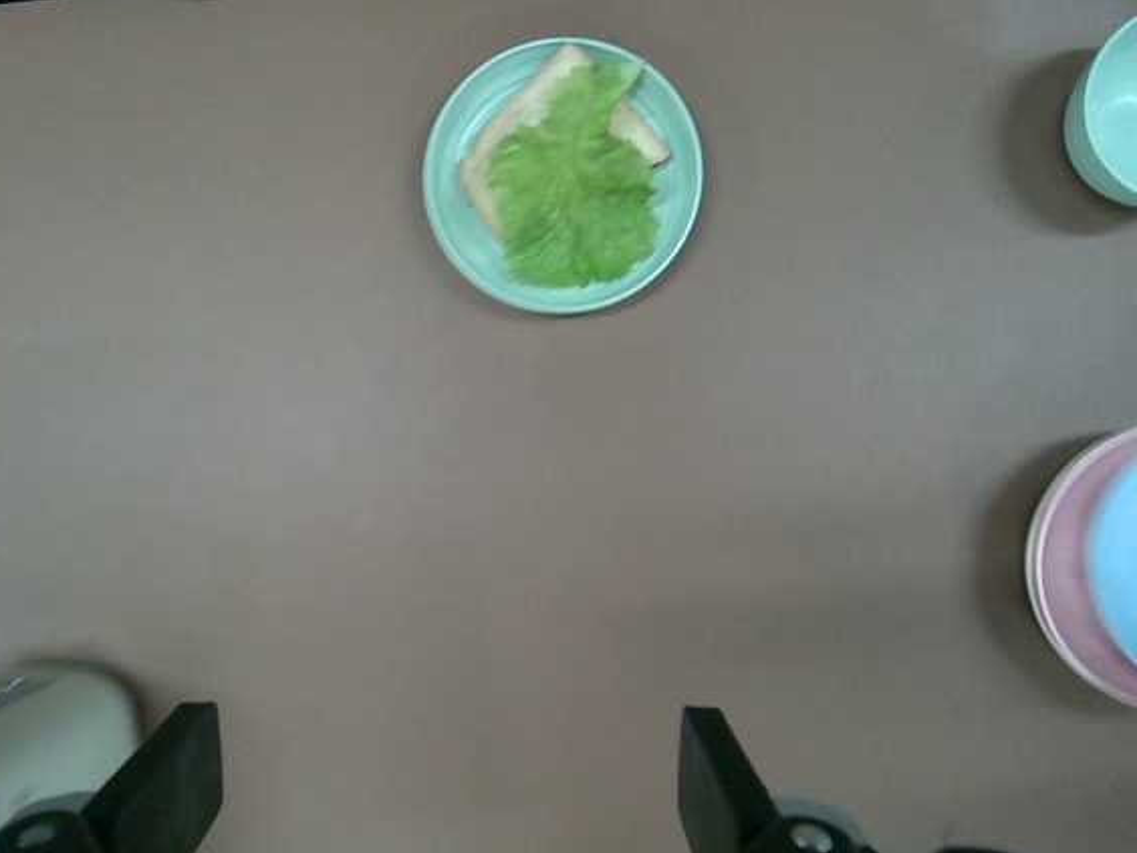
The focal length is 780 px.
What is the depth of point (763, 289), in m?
0.577
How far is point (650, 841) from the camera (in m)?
0.582
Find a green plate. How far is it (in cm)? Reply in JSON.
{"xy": [466, 238], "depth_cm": 57.2}
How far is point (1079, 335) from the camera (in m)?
0.568
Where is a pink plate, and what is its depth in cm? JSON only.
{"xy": [1067, 616], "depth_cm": 54.2}
